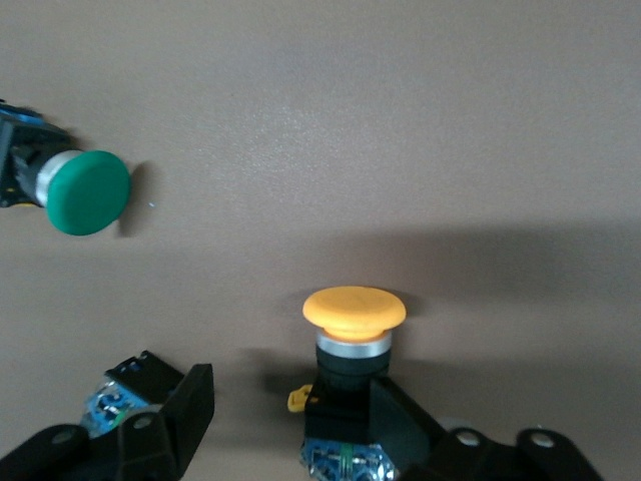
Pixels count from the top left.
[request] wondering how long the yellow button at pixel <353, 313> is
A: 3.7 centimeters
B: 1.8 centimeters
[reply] A
